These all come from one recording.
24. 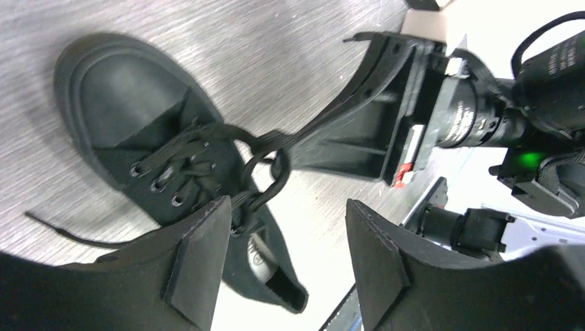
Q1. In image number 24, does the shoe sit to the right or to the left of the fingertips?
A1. Left.

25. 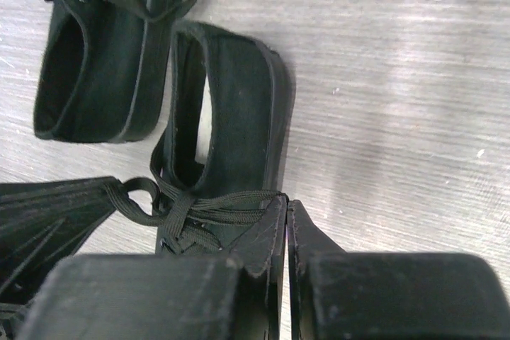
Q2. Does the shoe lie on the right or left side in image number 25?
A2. Left.

